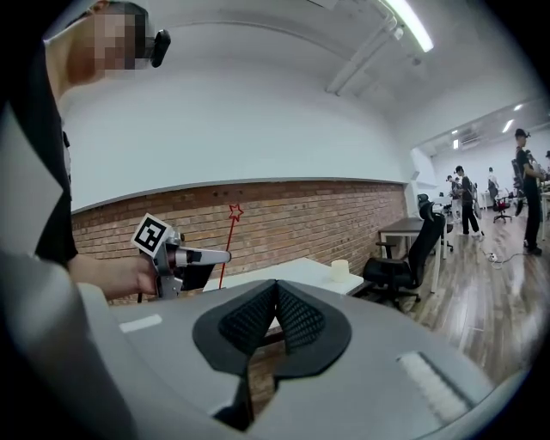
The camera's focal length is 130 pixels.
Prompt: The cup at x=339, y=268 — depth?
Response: about 57.7 cm

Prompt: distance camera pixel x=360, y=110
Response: about 152.3 cm

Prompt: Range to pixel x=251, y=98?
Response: about 93.6 cm

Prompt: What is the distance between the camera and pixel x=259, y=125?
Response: about 93.7 cm

